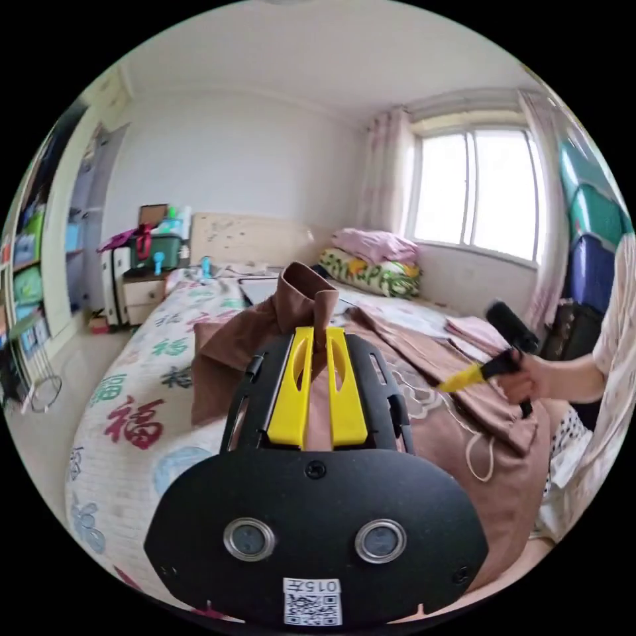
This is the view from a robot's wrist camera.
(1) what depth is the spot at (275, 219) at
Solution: Approximately 168 centimeters.
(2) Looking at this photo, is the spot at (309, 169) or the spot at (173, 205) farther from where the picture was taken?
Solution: The spot at (309, 169).
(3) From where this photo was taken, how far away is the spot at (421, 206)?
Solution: Approximately 153 centimeters.
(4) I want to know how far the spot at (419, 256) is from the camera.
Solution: Approximately 142 centimeters.
